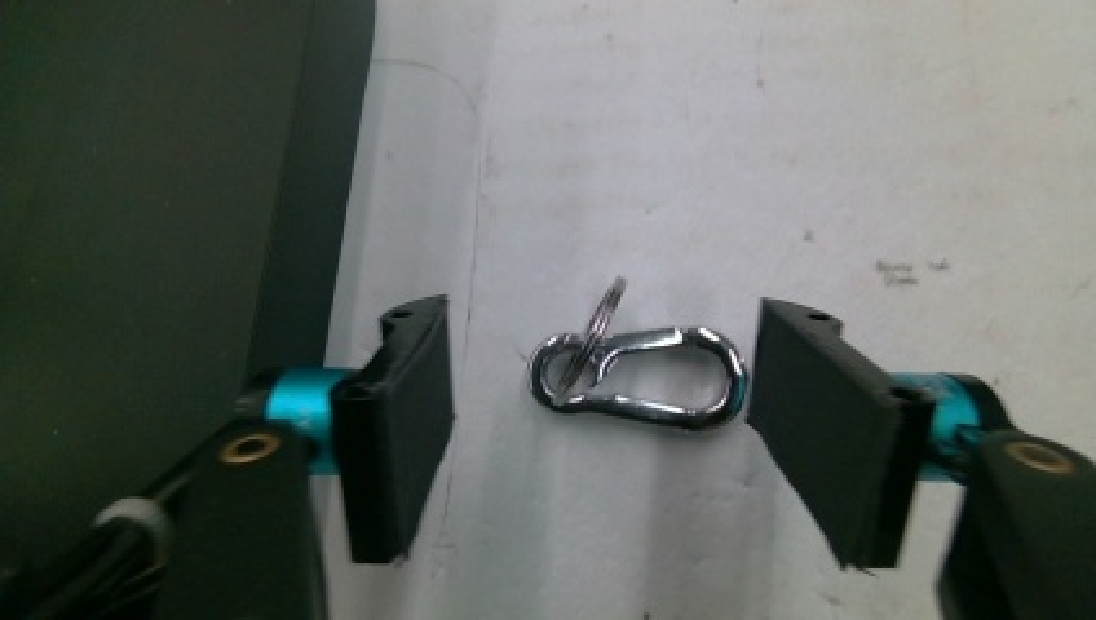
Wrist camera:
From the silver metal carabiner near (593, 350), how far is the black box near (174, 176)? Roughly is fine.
0.12 m

